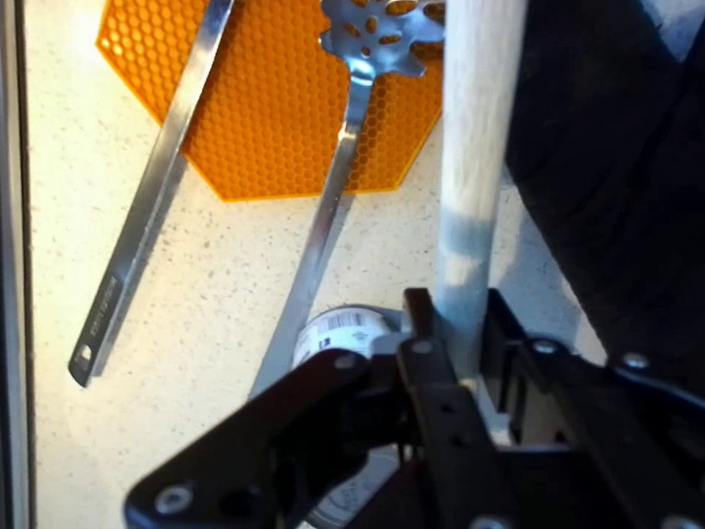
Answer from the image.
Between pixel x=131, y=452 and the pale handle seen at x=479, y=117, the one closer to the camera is the pale handle seen at x=479, y=117.
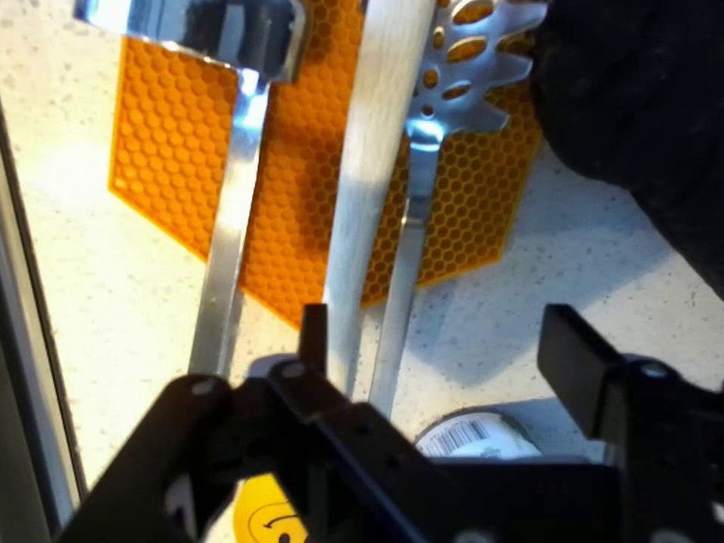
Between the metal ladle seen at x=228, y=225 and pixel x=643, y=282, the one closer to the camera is the metal ladle seen at x=228, y=225.
